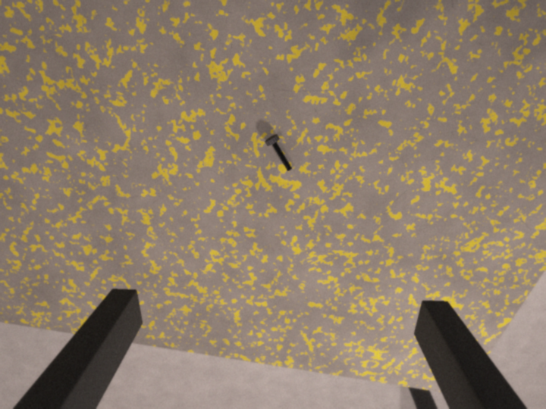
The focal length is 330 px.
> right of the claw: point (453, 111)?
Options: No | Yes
Yes
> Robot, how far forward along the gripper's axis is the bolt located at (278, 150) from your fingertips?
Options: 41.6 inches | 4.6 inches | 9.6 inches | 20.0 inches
9.6 inches
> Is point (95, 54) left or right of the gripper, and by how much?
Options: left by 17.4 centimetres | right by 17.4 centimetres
left by 17.4 centimetres
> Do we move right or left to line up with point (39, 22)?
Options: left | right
left
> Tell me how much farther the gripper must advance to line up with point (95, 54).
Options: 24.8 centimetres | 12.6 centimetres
24.8 centimetres
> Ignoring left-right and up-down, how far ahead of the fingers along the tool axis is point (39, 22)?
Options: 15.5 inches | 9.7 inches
9.7 inches
